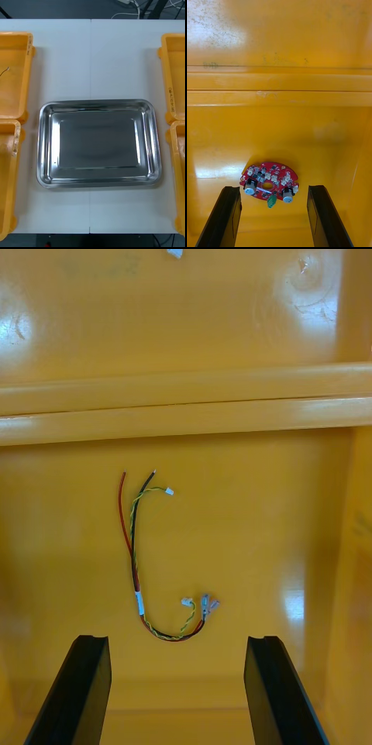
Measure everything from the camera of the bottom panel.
1. In three-dimensional space, how far apart are the spot at pixel 128,277 and the spot at pixel 223,491 (cm)? Round it. Use a full sentence.
The spot at pixel 128,277 and the spot at pixel 223,491 sit about 16cm from each other.
2. How far away does the spot at pixel 128,277 sit from the point where this was shot (cm)? Round it. Use a full sentence.
The estimated depth of the spot at pixel 128,277 from the camera is 19cm.
3. Find the difference in distance from the camera, the spot at pixel 260,604 versus the spot at pixel 209,385. Measure in cm. Round it. Use a full sentence.
The spot at pixel 260,604 is farther from the camera than the spot at pixel 209,385 by 11cm.
4. how far away is the spot at pixel 223,491 from the camera in this shot
Measure in cm. Round it. Use a full sentence.
The range from the camera to the spot at pixel 223,491 is 23cm.
5. Check: the spot at pixel 144,449 nearer than 50cm to camera?
Yep.
6. What's the depth to the spot at pixel 154,453 (cm)? Round it. Use a full sentence.
Relative to the camera, the spot at pixel 154,453 sits at a depth of 22cm.
7. Has the spot at pixel 44,551 got more than 20cm of space between it and the camera?
Yep.
8. how far away is the spot at pixel 154,453 from the spot at pixel 260,604
Measure in cm. Round it. Use a full sentence.
From the spot at pixel 260,604 to the spot at pixel 154,453 it is 16cm.
